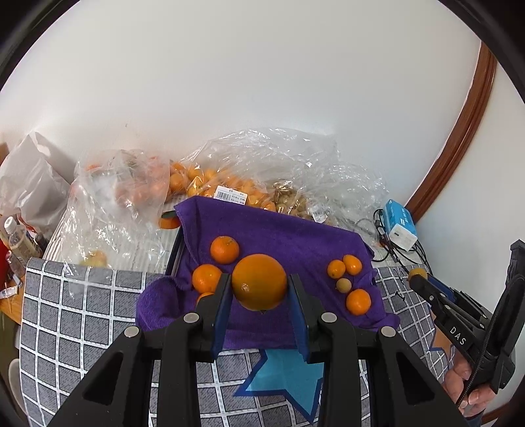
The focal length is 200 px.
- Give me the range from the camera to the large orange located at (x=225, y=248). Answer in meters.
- Maybe 0.269 m.
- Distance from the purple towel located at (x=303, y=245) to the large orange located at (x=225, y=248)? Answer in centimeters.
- Just about 15.4 cm.
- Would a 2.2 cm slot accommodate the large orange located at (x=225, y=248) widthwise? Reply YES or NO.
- NO
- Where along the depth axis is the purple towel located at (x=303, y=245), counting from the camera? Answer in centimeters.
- I'd say 35.7 cm.
